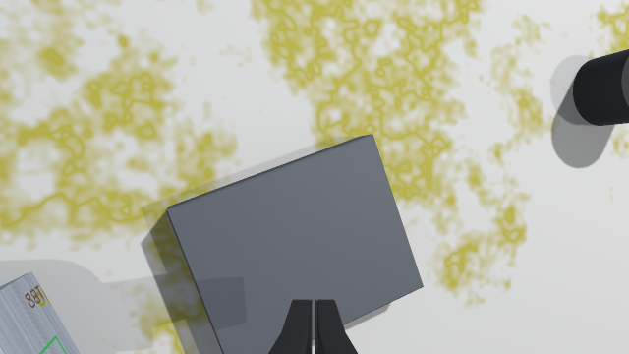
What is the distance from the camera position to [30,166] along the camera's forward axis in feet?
0.608

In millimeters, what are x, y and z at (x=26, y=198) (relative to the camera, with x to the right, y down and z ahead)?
(-127, 9, 185)

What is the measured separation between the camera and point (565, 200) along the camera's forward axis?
0.258 metres

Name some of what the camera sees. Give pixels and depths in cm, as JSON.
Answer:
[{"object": "box", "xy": [296, 244], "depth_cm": 19.5}, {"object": "cap", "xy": [603, 89], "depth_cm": 23.7}]

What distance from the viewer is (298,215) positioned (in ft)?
0.639

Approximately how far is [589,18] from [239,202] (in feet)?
0.789

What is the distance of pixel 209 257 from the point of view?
185mm

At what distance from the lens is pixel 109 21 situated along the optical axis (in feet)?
0.630

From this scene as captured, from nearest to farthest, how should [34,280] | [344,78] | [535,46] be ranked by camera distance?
[34,280] → [344,78] → [535,46]

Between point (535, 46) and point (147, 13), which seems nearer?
point (147, 13)

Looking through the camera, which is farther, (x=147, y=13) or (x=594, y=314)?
(x=594, y=314)

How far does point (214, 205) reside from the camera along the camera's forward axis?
18.5 centimetres

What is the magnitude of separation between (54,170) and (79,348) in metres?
0.081

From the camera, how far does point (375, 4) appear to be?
0.736ft

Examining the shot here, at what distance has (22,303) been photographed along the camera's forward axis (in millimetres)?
167

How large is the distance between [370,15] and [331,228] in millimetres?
115

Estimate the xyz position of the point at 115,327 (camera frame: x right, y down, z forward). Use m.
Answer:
(-0.092, 0.070, 0.196)

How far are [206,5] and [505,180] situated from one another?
0.189 meters
